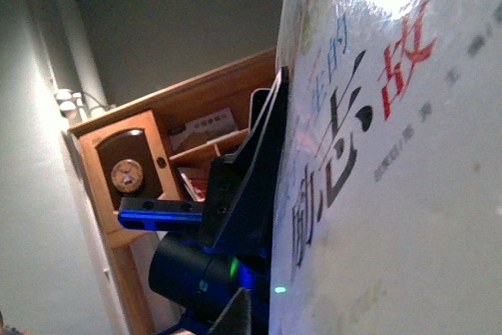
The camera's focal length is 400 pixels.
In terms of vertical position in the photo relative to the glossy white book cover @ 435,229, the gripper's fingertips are further down.
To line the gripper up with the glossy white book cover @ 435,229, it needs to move 20 mm right.
